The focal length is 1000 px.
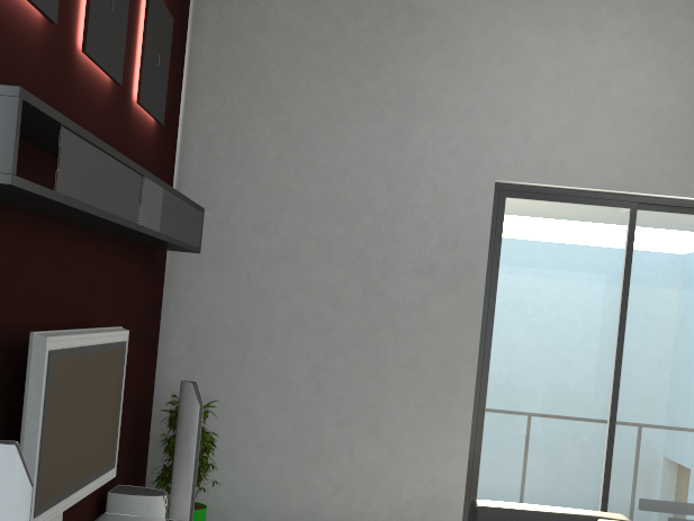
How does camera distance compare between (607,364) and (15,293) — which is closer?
(15,293)

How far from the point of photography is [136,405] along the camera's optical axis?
6.46 metres

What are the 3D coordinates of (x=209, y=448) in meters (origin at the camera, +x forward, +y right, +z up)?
(6.65, -0.93, -1.27)

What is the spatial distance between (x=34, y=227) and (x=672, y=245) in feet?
15.3

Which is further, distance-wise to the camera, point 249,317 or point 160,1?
point 249,317

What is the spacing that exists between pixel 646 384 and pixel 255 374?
2.77 m

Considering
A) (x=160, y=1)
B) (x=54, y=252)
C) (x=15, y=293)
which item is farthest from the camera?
(x=160, y=1)

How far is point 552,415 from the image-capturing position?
705 cm

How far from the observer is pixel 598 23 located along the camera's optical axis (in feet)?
23.2

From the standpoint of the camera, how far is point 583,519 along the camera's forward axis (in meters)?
5.61

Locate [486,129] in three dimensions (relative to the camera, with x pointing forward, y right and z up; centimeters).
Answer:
(706, 97, 91)

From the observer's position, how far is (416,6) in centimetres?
711

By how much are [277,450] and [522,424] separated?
1.75 metres

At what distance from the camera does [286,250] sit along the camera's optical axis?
703 centimetres

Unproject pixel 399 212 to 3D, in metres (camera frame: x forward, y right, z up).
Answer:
(7.03, 0.37, 0.34)

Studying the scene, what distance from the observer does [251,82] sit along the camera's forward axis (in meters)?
7.09

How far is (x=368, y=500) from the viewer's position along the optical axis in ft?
22.7

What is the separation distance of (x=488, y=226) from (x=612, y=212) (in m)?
0.89

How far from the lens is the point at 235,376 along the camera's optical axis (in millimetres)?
6991

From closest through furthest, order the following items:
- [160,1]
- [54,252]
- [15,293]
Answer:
[15,293]
[54,252]
[160,1]

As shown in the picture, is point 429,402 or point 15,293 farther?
point 429,402

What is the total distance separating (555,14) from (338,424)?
3239mm

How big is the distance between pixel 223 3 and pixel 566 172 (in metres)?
2.68
